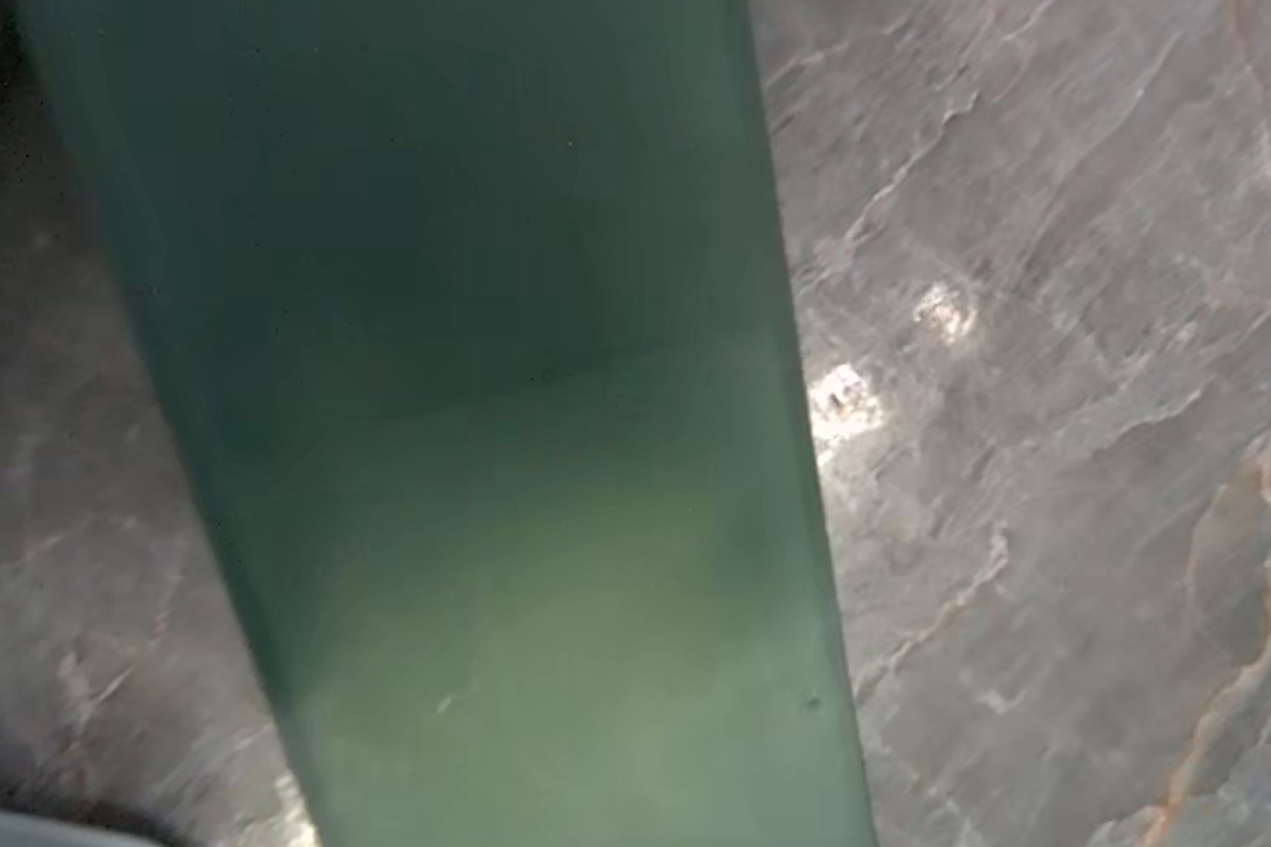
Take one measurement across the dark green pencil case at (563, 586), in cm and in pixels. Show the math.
Real size ≈ 6.7 cm
Edges: (247, 644), (827, 538)
Apparent size = √((827 − 247)² + (644 − 538)²) = 590 px
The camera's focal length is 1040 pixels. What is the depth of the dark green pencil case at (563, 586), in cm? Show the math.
Depth = focal length × real size / apparent size = 1040 × 6.7 / 590 = 11.8 cm
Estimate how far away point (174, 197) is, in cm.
10.2
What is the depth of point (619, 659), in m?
0.123
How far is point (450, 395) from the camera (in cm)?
11.2
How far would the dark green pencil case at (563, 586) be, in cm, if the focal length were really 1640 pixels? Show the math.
Depth = focal length × real size / apparent size = 1640 × 6.7 / 590 = 18.6 cm
